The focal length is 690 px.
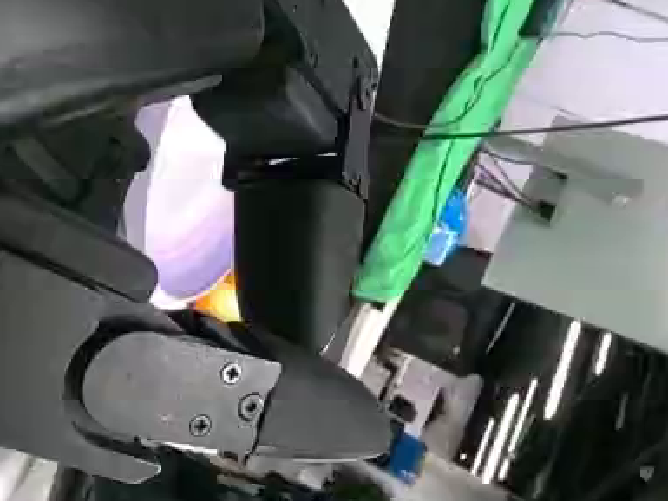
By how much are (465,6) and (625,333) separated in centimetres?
76.6

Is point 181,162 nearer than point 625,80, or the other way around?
point 181,162

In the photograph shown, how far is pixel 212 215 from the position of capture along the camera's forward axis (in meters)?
0.416

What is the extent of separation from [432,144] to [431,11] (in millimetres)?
159

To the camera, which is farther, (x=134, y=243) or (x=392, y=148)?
(x=392, y=148)

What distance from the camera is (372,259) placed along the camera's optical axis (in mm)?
914

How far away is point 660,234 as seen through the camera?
52.44 inches

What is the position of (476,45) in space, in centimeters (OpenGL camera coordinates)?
(13.7, 20.0, -67.3)

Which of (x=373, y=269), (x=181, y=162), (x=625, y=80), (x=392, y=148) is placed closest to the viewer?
(x=181, y=162)

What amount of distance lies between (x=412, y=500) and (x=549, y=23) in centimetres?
487.6

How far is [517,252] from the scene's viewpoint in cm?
132.1

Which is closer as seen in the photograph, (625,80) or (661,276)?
(661,276)

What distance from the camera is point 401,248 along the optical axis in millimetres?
896

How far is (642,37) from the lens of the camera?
1808 mm

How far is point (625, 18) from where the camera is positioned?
5.899ft

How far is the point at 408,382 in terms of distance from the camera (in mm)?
6081

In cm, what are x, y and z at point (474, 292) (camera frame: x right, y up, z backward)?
(39.6, -11.8, -199.4)

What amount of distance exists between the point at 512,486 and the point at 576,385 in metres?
0.967

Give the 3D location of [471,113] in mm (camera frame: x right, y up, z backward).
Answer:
(158, 161, -809)

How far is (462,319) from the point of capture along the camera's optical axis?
6.779 ft

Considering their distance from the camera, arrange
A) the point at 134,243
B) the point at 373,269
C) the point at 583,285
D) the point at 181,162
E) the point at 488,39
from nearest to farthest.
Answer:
1. the point at 134,243
2. the point at 181,162
3. the point at 488,39
4. the point at 373,269
5. the point at 583,285

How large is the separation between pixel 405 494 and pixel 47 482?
5.425 m

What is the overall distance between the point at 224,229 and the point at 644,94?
177.2 centimetres
